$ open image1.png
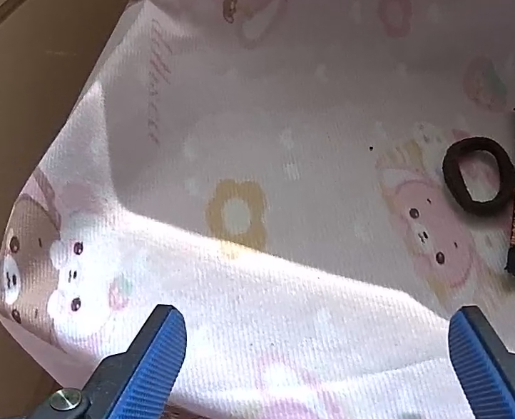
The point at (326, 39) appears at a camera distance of 20.7 cm.
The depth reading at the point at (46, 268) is 16.6 cm.
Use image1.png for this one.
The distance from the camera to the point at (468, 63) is 20.6 cm.
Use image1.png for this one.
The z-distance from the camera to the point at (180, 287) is 15.9 cm.
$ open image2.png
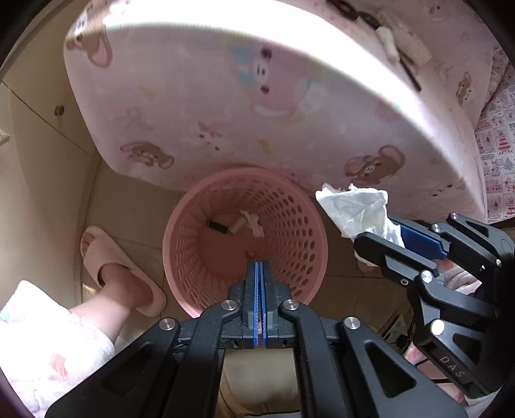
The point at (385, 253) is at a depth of 9.2 cm.
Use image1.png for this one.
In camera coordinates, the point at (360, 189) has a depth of 17.7 cm.
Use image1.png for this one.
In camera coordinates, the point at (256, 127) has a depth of 19.5 cm.
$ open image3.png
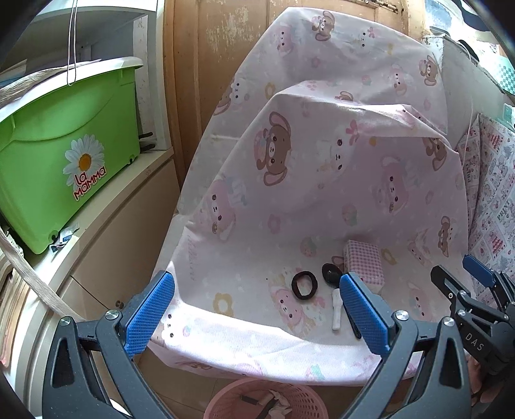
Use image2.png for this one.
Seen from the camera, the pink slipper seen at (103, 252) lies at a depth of 33.9 cm.
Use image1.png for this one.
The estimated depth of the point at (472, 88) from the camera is 20.5 cm.
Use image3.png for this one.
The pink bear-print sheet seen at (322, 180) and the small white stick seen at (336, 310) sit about 16.5 cm from each other.
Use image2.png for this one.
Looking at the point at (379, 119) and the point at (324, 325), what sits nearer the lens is the point at (324, 325).
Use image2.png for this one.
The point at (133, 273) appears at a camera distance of 37.9 cm.
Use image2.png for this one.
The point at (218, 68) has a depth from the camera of 8.2 cm.
